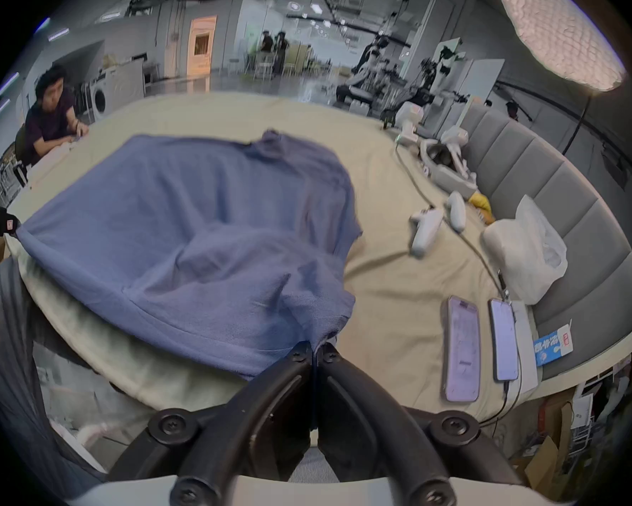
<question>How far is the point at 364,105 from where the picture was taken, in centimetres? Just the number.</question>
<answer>267.9</answer>
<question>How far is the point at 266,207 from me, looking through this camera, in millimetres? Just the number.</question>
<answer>297</answer>
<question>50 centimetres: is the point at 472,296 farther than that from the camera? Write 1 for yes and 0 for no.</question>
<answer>0</answer>
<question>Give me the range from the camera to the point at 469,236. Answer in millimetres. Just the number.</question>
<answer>407</answer>
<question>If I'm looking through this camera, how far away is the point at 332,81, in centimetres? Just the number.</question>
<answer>443.2</answer>
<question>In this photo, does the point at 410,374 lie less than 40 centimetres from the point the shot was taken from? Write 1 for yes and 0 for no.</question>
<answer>1</answer>
